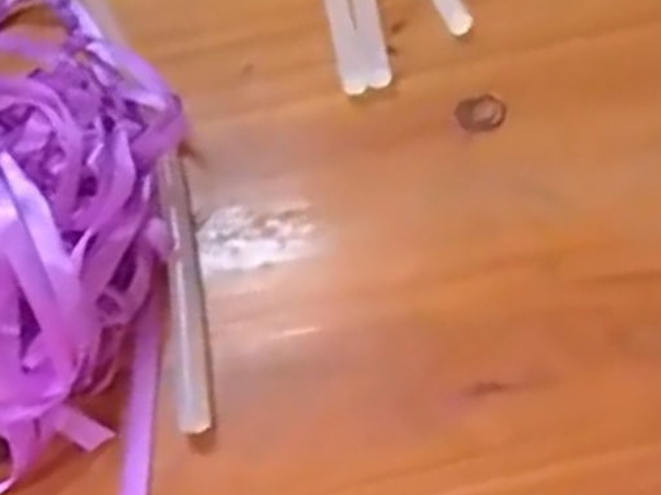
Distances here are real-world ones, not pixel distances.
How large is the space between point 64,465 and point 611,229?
227mm

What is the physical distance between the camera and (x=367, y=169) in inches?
16.94

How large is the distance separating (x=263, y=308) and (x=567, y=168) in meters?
0.14

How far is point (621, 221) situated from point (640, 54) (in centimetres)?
10.0

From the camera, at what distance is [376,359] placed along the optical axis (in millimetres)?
372

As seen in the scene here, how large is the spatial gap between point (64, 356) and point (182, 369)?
4.5 centimetres

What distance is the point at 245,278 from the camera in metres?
0.40

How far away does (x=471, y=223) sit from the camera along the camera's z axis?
400mm

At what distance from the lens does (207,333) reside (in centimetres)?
38.8

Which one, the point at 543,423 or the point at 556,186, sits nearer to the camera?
the point at 543,423

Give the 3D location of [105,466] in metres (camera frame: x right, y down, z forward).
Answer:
(-0.083, 0.081, 0.365)

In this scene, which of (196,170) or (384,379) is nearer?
(384,379)

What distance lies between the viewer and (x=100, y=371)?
15.13 inches

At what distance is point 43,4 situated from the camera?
54.2 cm

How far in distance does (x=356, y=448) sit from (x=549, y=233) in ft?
0.38

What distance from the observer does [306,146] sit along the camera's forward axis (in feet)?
1.47

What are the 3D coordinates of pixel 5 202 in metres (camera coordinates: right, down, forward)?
(-0.126, -0.017, 0.384)

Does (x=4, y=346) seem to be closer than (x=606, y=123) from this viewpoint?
Yes

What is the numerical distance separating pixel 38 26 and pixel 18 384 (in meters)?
0.26

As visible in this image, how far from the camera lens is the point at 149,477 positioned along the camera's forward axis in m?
0.35

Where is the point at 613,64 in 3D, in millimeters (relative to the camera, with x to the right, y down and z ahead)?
(127, -82, 451)

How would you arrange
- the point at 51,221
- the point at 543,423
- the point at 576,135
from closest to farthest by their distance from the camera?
the point at 543,423 < the point at 51,221 < the point at 576,135

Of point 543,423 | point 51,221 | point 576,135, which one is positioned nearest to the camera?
point 543,423
